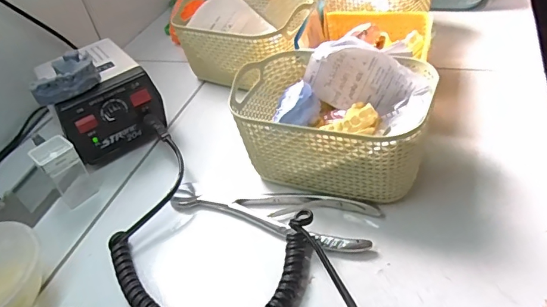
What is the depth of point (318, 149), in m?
0.35
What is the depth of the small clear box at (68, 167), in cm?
44.5
